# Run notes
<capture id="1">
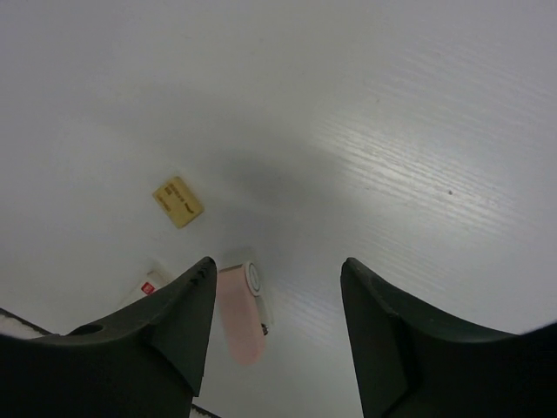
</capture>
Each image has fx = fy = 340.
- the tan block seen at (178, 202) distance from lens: 10in
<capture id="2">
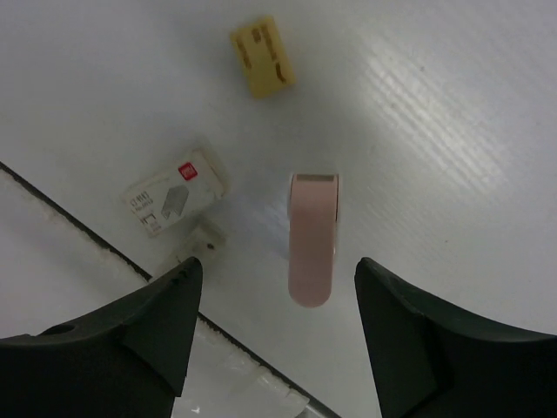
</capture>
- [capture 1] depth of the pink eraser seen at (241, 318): 9in
